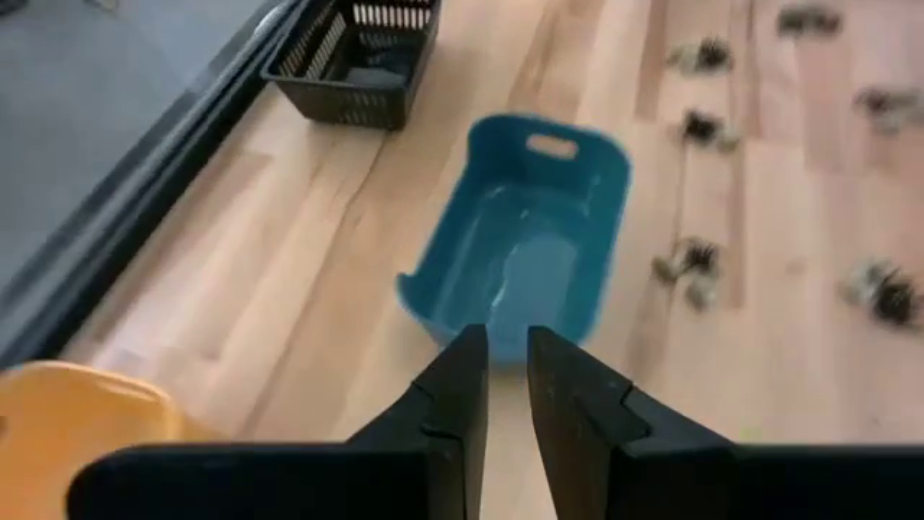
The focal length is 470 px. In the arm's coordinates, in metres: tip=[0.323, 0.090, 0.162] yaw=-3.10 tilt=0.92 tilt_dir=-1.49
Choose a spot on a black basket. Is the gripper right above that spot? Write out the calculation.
Black basket: pixel (348, 62)
Spot straight below the gripper: (503, 467)
Offset right in the image ≈ -0.127 m
Offset up in the image ≈ 0.344 m
Image right, in the arm's axes = (cos(yaw), sin(yaw)) = (cos(-3.10), sin(-3.10)) = (-0.999, -0.042)
Image up, in the arm's axes = (-sin(yaw), cos(yaw)) = (0.042, -0.999)
Move = offset right × image right + offset up × image up = -0.127 × (-0.999, -0.042) + 0.344 × (0.042, -0.999) = (0.141, -0.338) m
New position = tip + move = (0.323, 0.090) + (0.141, -0.338) = (0.464, -0.248) m
Length of the move = √(0.141² + (-0.338)²) = 0.366 m
Lined up (within 0.02 m)? 0.366 ≥ 0.02, so no
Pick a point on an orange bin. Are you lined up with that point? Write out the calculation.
Orange bin: pixel (81, 412)
Spot straight below the gripper: (503, 467)
Offset right in the image ≈ -0.225 m
Offset up in the image ≈ 0.024 m
Image right, in the arm's axes = (cos(yaw), sin(yaw)) = (cos(-3.10), sin(-3.10)) = (-0.999, -0.042)
Image up, in the arm's axes = (-sin(yaw), cos(yaw)) = (0.042, -0.999)
Move = offset right × image right + offset up × image up = -0.225 × (-0.999, -0.042) + 0.024 × (0.042, -0.999) = (0.226, -0.015) m
New position = tip + move = (0.323, 0.090) + (0.226, -0.015) = (0.549, 0.075) m
Length of the move = √(0.226² + (-0.015)²) = 0.226 m
Lined up (within 0.02 m)? 0.226 ≥ 0.02, so no
